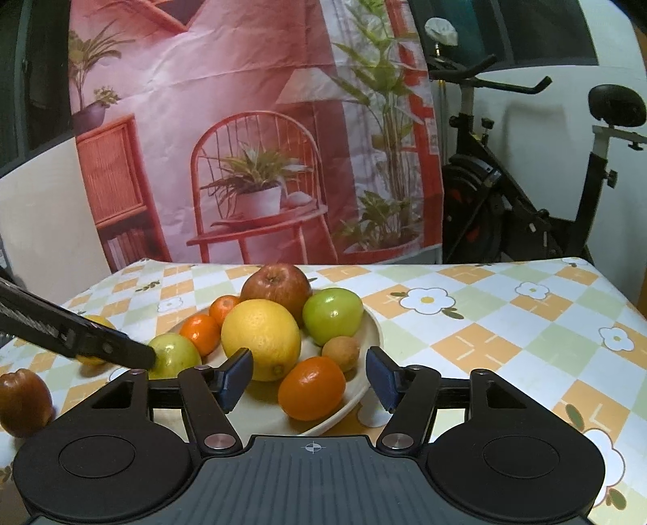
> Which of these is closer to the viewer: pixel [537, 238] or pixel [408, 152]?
For pixel [537, 238] versus pixel [408, 152], closer to the camera is pixel [537, 238].
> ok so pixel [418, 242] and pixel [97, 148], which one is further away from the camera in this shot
Looking at pixel [418, 242] and pixel [97, 148], the one further back is pixel [418, 242].
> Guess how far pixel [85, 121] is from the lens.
In this image, the depth of pixel [85, 121] is roughly 60.5 centimeters.
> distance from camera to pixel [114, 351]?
The depth of pixel [114, 351] is 14.5 centimeters.
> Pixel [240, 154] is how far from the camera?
The range from the camera to pixel [240, 154] is 81.8 centimeters.
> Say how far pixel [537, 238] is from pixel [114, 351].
The 3D distance between pixel [537, 238] and pixel [114, 351] comes to 108.5 centimeters.
